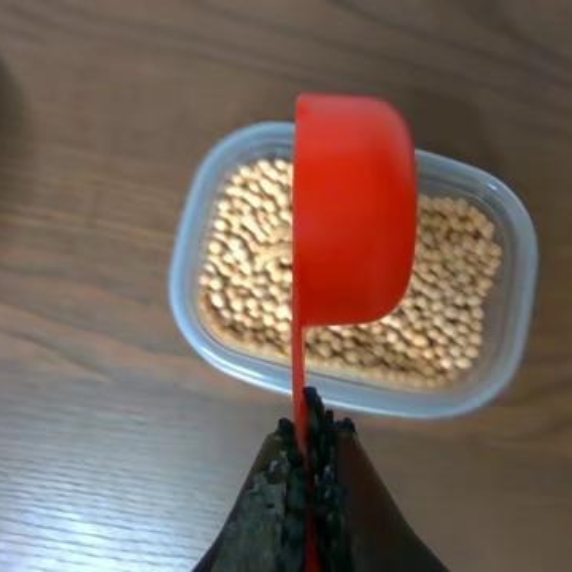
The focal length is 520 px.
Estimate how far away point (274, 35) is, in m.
0.313
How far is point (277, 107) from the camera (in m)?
0.308
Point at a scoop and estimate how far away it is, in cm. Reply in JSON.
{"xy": [355, 167], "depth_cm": 11.2}
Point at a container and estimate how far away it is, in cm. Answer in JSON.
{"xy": [262, 142], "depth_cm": 23.4}
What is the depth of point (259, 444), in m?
0.289
